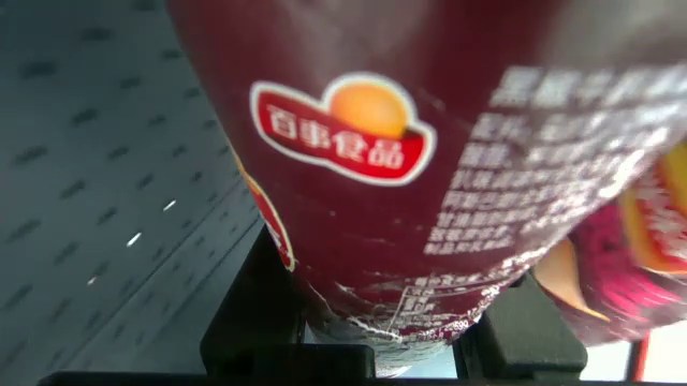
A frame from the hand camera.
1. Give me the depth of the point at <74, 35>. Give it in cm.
~13.2 cm
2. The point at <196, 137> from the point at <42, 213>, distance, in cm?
~8.2 cm
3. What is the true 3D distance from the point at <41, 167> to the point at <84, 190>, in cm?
~2.2 cm
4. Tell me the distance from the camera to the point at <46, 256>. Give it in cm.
~16.1 cm
